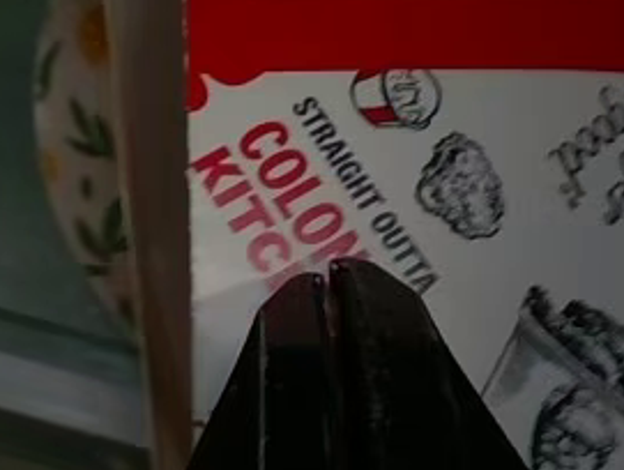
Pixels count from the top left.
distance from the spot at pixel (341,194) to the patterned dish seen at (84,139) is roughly 10.7 cm
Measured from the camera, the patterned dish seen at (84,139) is 21.3 cm away.
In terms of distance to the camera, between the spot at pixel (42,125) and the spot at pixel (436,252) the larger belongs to the spot at pixel (42,125).
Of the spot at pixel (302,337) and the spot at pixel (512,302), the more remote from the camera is the spot at pixel (512,302).
